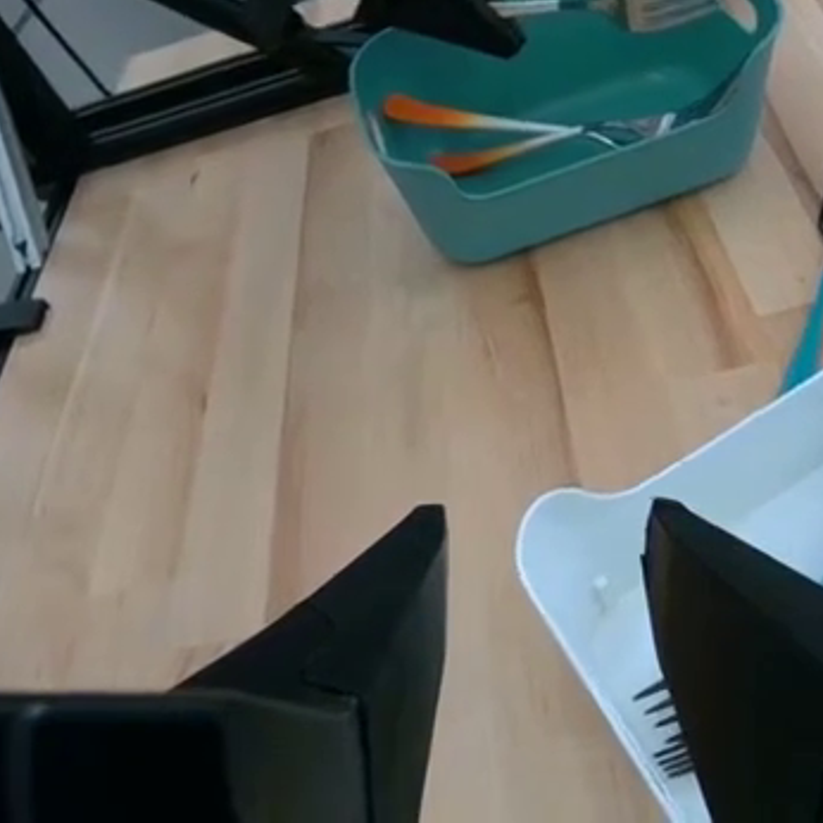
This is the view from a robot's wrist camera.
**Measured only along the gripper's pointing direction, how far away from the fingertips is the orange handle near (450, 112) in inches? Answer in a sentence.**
The orange handle near (450, 112) is 15.0 inches ahead.

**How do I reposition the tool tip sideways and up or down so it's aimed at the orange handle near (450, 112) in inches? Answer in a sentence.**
Slide 1.2 inches to the left and 2.1 inches up.

